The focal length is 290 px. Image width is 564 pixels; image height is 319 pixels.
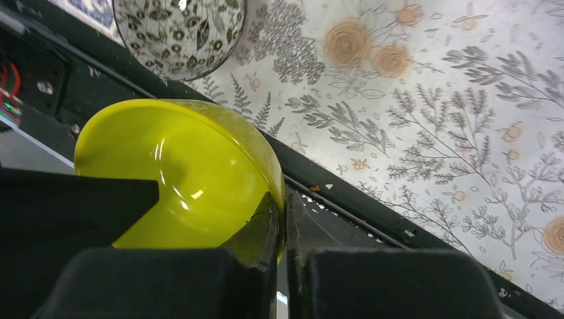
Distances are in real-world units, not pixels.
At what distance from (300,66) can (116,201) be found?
0.194m

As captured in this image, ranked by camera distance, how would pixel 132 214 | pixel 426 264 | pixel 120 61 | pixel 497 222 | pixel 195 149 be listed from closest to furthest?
pixel 426 264 → pixel 132 214 → pixel 195 149 → pixel 497 222 → pixel 120 61

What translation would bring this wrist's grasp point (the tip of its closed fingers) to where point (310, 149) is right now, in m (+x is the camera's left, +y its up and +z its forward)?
(-0.026, 0.032, 0.135)

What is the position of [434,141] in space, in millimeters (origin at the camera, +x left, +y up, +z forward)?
(-135, 19, 258)

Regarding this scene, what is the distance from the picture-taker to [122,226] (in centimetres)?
13.9

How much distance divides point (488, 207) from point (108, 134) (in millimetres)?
304

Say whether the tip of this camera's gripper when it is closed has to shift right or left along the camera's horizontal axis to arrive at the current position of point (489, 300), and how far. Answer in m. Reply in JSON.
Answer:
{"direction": "right", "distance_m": 0.023}

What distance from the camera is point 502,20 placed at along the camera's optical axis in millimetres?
226

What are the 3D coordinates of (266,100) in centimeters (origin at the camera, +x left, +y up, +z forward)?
(1.8, 6.2, 28.3)

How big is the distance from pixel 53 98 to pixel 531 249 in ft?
1.710

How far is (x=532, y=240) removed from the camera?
0.851 ft

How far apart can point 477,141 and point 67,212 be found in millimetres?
296

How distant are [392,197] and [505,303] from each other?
0.161 m

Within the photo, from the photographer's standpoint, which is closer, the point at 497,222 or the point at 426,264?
the point at 426,264

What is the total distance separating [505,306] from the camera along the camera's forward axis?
288 mm

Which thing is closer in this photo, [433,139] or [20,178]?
[20,178]

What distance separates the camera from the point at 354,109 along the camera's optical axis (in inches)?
10.49

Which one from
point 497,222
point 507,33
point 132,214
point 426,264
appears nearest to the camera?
point 426,264

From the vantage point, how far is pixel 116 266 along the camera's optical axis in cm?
3.3

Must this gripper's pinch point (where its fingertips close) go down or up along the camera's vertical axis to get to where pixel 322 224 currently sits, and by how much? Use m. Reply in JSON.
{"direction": "down", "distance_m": 0.046}

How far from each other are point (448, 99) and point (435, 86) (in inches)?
0.61

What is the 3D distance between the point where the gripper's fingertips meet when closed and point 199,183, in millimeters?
64

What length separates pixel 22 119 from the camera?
0.353 meters

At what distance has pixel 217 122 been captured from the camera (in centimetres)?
11.8

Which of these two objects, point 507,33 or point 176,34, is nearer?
point 507,33

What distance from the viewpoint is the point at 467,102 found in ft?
0.803

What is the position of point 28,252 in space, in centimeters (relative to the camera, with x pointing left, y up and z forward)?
(10.3, -3.6, 11.4)
